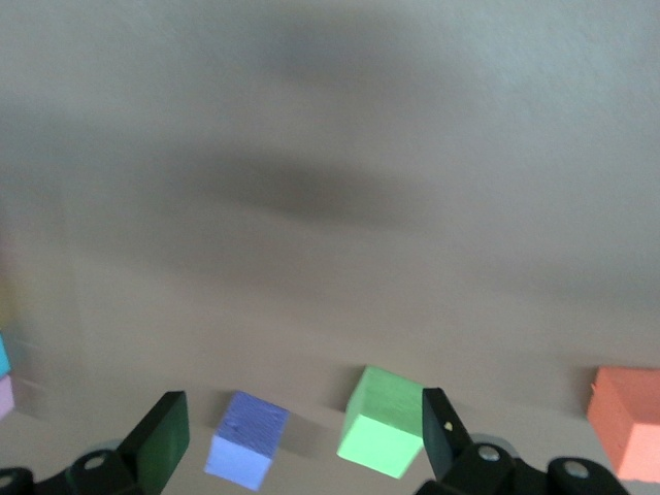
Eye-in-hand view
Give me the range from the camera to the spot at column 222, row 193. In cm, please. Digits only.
32.2
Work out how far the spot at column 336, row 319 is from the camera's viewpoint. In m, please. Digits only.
0.358
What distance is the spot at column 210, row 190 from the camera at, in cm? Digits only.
32.2
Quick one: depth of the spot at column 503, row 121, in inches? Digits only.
10.2
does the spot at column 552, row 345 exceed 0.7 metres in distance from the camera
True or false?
false
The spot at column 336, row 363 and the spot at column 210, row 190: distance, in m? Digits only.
0.197
